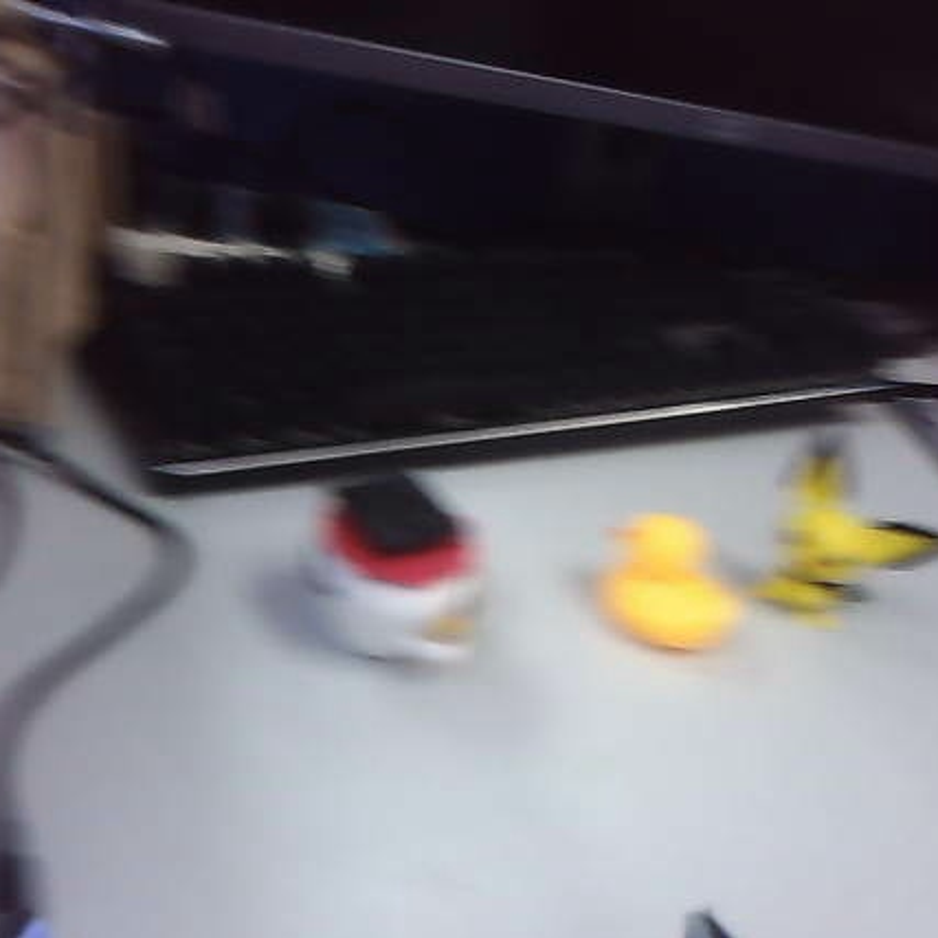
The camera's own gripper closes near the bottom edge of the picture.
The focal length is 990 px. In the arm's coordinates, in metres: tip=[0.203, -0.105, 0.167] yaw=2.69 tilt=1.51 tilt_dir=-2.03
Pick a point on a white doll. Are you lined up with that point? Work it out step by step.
White doll: at (396, 574)
Where the gripper would land if it went straight down: below the image
Error right in the image ≈ 0.005 m
Error up in the image ≈ 0.198 m
Image right, in the arm's axes = (cos(yaw), sin(yaw)) = (cos(2.69), sin(2.69)) = (-0.900, 0.436)
Image up, in the arm's axes = (-sin(yaw), cos(yaw)) = (-0.436, -0.900)
Move = error right × image right + error up × image up = 0.005 × (-0.900, 0.436) + 0.198 × (-0.436, -0.900) = (-0.091, -0.176) m
Target = tip + move = (0.203, -0.105) + (-0.091, -0.176) = (0.112, -0.281) m
Distance to move = √((-0.091)² + (-0.176)²) = 0.198 m
Lined up (within 0.02 m)? 0.198 ≥ 0.02, so no
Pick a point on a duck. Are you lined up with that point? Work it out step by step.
Duck: at (671, 587)
Where the gripper would land if it went straight down: below the image
Error right in the image ≈ 0.110 m
Error up in the image ≈ 0.249 m
Image right, in the arm's axes = (cos(yaw), sin(yaw)) = (cos(2.69), sin(2.69)) = (-0.900, 0.436)
Image up, in the arm's axes = (-sin(yaw), cos(yaw)) = (-0.436, -0.900)
Move = error right × image right + error up × image up = 0.110 × (-0.900, 0.436) + 0.249 × (-0.436, -0.900) = (-0.208, -0.176) m
Target = tip + move = (0.203, -0.105) + (-0.208, -0.176) = (-0.005, -0.281) m
Distance to move = √((-0.208)² + (-0.176)²) = 0.272 m
Lined up (within 0.02 m)? 0.272 ≥ 0.02, so no
